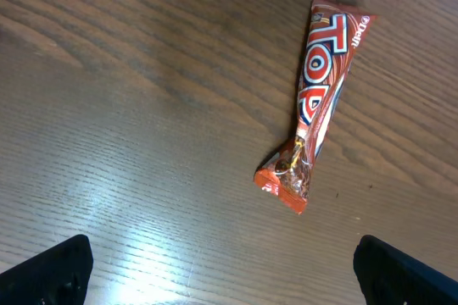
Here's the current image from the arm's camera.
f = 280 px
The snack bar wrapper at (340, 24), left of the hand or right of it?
The snack bar wrapper at (340, 24) lies to the gripper's right.
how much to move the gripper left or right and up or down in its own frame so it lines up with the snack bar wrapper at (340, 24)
The alignment correction needed for the snack bar wrapper at (340, 24) in the gripper frame is 91 mm right and 68 mm up.
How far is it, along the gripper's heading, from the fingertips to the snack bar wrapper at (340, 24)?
Along the tool axis, the snack bar wrapper at (340, 24) sits beyond the tool tip by 164 mm.
